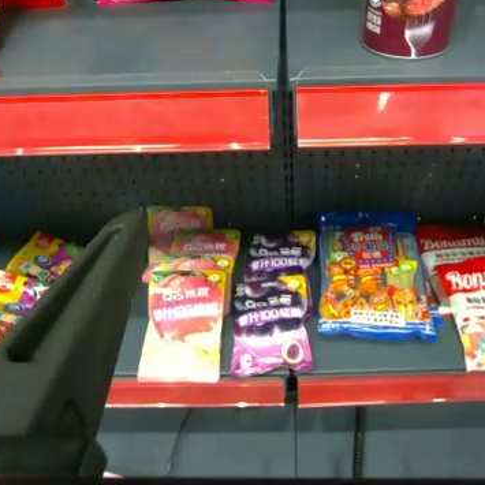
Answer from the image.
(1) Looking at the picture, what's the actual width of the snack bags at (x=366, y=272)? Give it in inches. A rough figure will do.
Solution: 6 in.
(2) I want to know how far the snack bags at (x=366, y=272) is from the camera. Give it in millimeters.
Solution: 670 mm.
